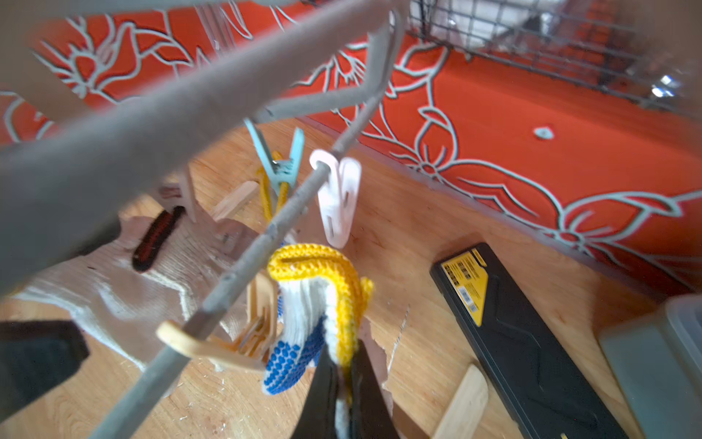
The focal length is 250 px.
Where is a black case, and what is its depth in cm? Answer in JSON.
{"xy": [552, 401], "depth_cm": 26.1}
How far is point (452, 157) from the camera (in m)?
0.41
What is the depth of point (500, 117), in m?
0.32
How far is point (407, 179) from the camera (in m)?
0.45
